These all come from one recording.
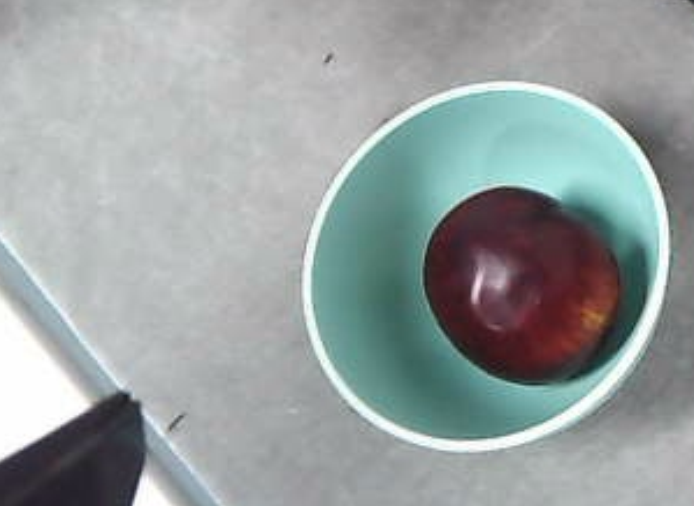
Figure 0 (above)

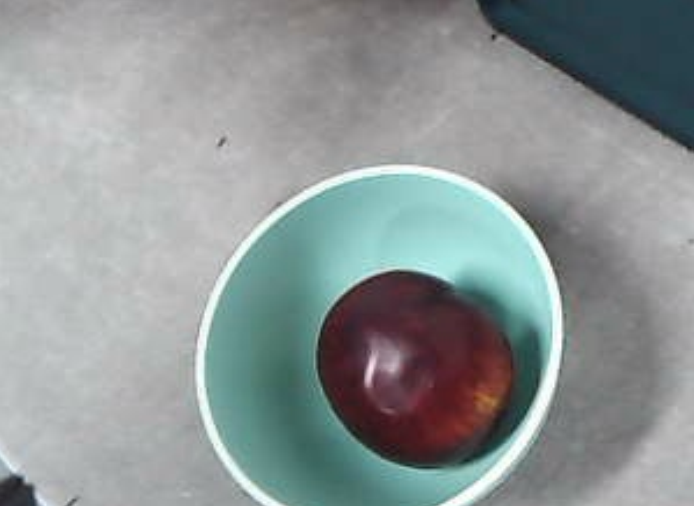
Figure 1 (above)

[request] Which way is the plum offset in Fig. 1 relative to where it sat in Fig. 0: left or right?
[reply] left
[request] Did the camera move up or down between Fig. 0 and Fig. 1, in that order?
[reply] up
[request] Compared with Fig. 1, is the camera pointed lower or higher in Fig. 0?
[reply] lower
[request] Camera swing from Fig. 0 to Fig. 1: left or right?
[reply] right
